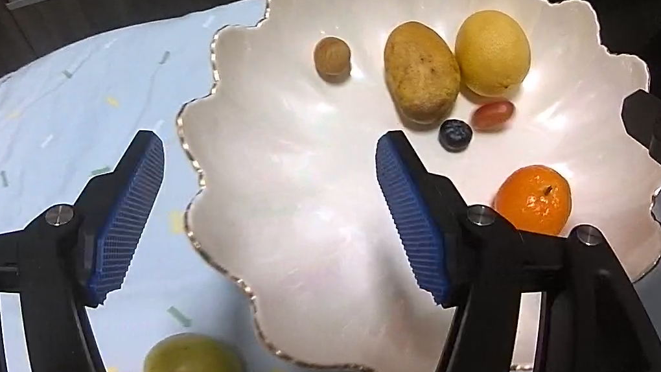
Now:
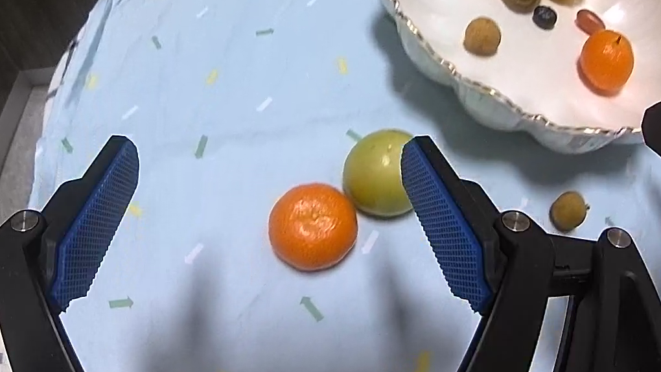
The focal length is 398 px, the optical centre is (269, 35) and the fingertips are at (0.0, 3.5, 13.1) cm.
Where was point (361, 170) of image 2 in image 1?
out of view
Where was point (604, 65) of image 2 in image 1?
[528, 221]
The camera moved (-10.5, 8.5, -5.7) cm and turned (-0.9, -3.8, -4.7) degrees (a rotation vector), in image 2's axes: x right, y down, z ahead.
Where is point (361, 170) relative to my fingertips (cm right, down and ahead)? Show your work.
Same point in image 1: out of view, so can't triangulate
Depth by eye: about 18.8 cm
Right of the camera: about 4.6 cm
Down from the camera: about 6.7 cm
Offset = (right, down, depth) - fingertips = (4.6, 6.7, 18.8) - (0.0, 3.5, 13.1) = (4.6, 3.2, 5.7) cm
Would closing now pinch that exact spot? no
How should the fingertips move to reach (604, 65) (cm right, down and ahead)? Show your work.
Same point in image 1: (528, 221)
Lens distortion: too large to triangulate
Depth by eye: about 20.8 cm
Right of the camera: about 23.9 cm
Down from the camera: about 2.1 cm
Offset = (right, down, depth) - fingertips = (23.9, 2.1, 20.8) - (0.0, 3.5, 13.1) = (23.9, -1.4, 7.7) cm
Would closing now pinch that exact spot? no
